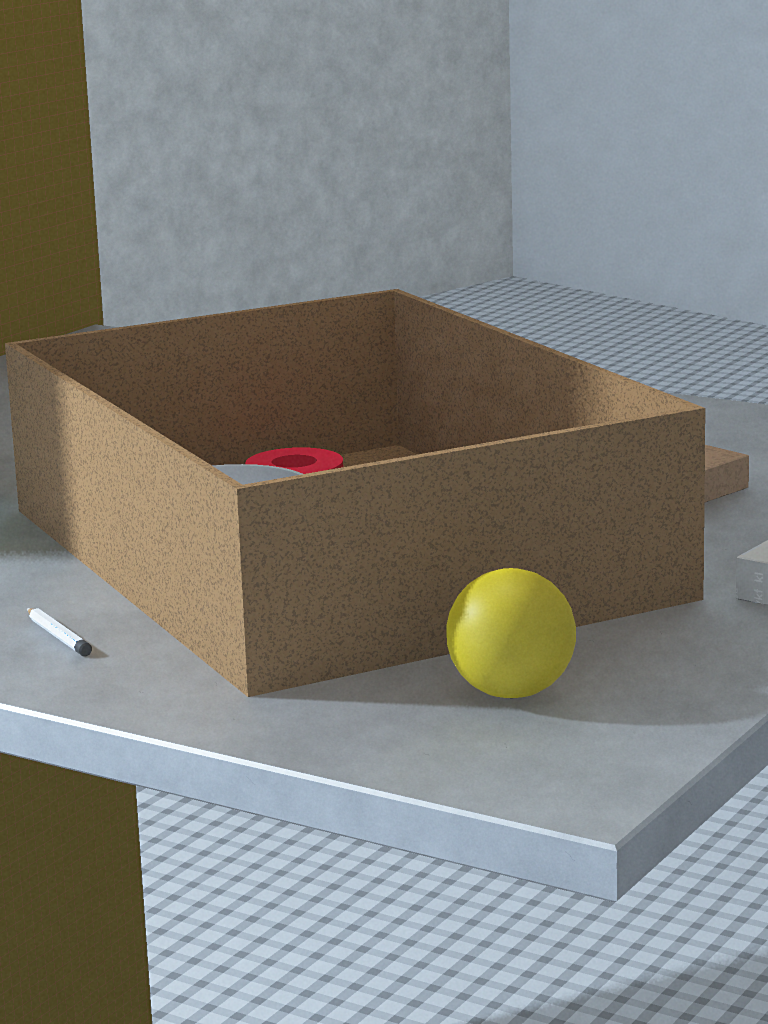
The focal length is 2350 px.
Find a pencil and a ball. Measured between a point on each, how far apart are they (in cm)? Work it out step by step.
Pencil: at (60, 632), depth ≈ 138.5 cm
Ball: at (511, 633), depth ≈ 124.3 cm
Offset across the image ≈ 25.8 cm
Depth offset = 138.5 − 124.3 = 14.2 cm
Total distance = √(offset across the image² + depth offset²) = √(25.8² + 14.2²) = 29.4 cm
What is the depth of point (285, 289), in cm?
582.7
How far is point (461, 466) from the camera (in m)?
1.32
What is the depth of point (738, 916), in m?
2.81
